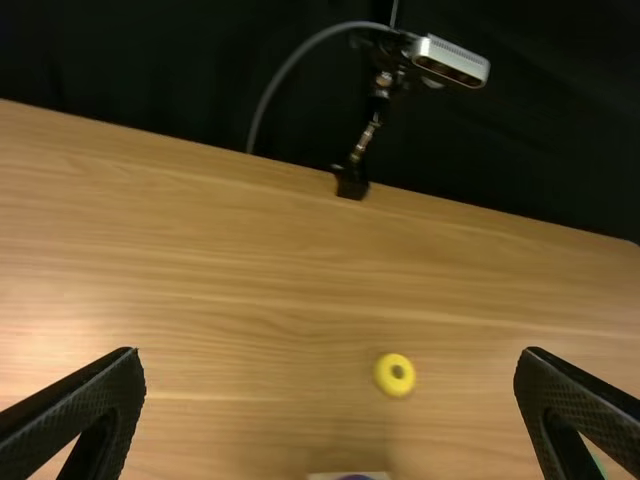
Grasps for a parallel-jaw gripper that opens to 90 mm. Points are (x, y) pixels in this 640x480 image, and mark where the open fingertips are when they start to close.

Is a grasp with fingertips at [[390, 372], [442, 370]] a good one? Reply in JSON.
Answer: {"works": false, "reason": "finger_hits_object"}

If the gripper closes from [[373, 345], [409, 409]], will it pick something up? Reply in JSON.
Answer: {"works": true}

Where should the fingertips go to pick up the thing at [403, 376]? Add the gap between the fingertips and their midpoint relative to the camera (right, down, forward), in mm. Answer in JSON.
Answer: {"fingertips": [[376, 350], [406, 403]], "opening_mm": 68, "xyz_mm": [80, 163, 460]}

